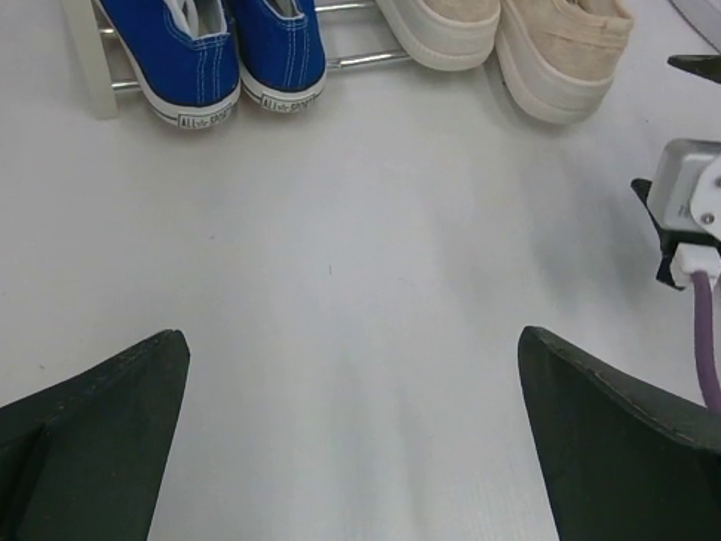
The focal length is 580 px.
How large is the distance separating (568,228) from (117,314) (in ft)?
1.13

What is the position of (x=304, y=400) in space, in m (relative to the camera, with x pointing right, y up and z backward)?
(-0.036, -0.083, -0.368)

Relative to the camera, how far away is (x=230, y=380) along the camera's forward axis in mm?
366

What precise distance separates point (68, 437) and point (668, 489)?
8.8 cm

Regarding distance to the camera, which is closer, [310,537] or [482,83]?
[310,537]

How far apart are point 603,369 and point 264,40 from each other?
0.35 meters

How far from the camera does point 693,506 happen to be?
0.07 m

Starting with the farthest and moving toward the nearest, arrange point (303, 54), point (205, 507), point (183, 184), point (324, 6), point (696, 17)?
point (696, 17), point (324, 6), point (183, 184), point (303, 54), point (205, 507)

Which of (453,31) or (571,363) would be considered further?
(453,31)

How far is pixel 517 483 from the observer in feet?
1.21

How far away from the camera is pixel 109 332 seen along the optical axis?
0.37 meters

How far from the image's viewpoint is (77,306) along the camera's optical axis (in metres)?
0.37

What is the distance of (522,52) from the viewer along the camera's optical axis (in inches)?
18.37

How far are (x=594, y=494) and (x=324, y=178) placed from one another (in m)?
0.37

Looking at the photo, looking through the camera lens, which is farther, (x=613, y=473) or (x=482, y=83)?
(x=482, y=83)

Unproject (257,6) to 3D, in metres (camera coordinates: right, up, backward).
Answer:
(-0.069, 0.176, -0.383)

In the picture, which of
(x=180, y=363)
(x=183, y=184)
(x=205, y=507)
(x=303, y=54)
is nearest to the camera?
(x=180, y=363)

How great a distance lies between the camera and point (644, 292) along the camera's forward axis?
1.486ft

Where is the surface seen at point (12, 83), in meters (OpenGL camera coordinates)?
(-0.269, 0.145, -0.437)

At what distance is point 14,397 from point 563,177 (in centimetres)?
43.6

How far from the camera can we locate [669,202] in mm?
298

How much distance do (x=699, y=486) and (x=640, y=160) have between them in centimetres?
50.5

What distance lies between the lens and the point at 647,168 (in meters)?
0.51
